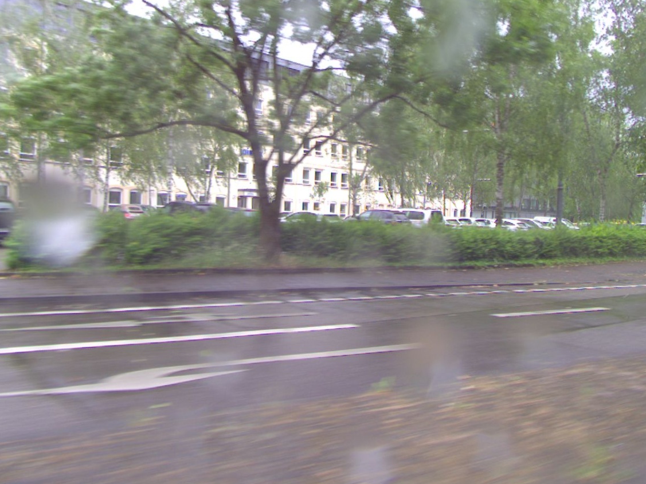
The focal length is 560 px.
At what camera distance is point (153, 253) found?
13532 mm

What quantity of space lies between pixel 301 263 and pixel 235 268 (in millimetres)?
2064

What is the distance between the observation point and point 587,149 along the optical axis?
30.8 metres

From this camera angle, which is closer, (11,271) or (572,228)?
(11,271)

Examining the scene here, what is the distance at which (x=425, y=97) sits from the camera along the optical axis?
549 inches

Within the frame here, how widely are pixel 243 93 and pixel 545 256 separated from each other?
13873 mm

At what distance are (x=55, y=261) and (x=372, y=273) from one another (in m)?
7.55

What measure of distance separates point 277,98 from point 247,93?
170 centimetres

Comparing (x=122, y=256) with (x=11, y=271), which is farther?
(x=122, y=256)

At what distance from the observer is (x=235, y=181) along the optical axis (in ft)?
204

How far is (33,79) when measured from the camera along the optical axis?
11.7 meters

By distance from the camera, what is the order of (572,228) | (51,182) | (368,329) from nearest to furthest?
(368,329) → (572,228) → (51,182)

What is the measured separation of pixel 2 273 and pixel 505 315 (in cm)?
978

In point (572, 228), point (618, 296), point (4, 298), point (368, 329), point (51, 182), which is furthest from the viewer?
point (51, 182)

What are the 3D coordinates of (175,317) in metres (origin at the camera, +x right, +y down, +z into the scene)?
(-3.67, 1.80, 13.89)

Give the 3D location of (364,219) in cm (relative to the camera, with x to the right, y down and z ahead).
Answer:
(124, -67, 1707)

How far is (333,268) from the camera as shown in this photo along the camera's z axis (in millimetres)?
15125

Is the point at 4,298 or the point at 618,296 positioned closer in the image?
the point at 4,298

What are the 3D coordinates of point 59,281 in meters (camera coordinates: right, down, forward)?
(-5.17, 0.75, 10.93)

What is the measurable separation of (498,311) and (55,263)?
931cm

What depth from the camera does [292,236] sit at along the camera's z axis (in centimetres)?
1660

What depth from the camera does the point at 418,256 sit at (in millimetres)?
18090

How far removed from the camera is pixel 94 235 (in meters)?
12.9
